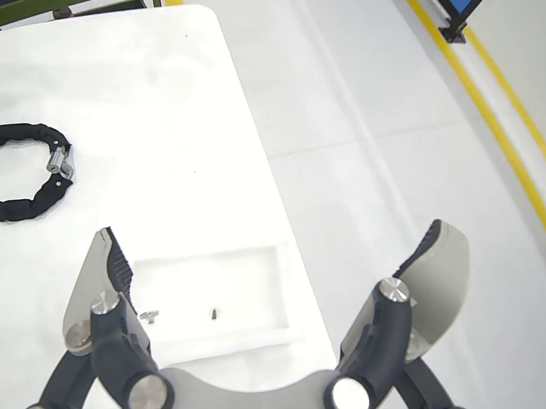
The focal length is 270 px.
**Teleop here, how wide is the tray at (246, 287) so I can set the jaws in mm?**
190

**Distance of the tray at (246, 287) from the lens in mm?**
420

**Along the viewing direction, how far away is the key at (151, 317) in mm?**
391

